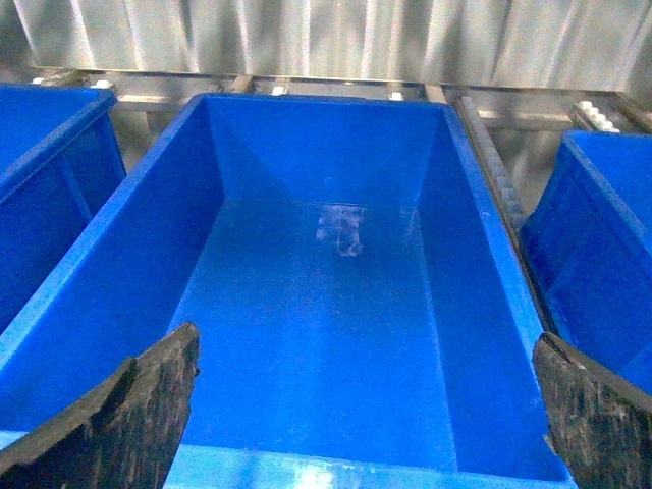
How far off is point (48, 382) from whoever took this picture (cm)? Roughly 27.6 centimetres
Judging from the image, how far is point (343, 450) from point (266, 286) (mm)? Roughly 230 millimetres
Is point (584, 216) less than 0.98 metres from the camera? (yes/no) Yes
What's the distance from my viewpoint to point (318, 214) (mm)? Roughly 657 millimetres
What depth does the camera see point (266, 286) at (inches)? Roughly 21.1 inches
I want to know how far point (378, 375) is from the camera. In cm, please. Roughly 43.9 centimetres
